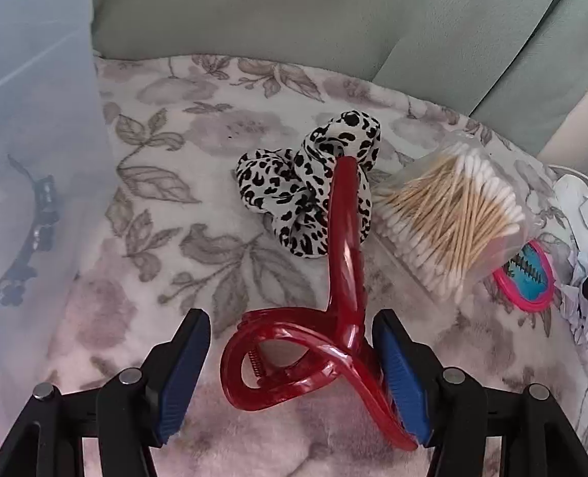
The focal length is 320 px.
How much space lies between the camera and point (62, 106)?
0.09 m

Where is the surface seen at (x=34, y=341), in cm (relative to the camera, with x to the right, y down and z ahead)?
(-11.6, 4.7, 9.9)

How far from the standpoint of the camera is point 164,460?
0.10m

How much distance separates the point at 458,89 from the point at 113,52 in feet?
1.12

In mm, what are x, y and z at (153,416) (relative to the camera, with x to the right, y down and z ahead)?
(-34, 44, 63)

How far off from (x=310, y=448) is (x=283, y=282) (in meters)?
0.08

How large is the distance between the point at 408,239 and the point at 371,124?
0.06 metres

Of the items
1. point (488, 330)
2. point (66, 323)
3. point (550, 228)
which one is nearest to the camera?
point (66, 323)

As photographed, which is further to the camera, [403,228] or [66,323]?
[403,228]

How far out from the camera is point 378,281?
0.16 metres

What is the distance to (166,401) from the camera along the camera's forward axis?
0.07 metres

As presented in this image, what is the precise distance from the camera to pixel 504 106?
9.45 inches

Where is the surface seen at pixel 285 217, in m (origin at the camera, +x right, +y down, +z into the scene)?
(-0.004, -0.009, 0.144)

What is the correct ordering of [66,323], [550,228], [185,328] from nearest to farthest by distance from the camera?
[185,328], [66,323], [550,228]

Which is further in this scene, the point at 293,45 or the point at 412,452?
the point at 293,45

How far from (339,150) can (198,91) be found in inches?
6.38

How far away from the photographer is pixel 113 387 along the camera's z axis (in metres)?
0.07

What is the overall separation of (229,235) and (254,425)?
9.4cm

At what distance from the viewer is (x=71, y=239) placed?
0.12 m

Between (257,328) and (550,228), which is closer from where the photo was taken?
(257,328)

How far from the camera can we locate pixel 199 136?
199mm

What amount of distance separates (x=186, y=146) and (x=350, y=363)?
0.546ft

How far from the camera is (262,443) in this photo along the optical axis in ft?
0.35
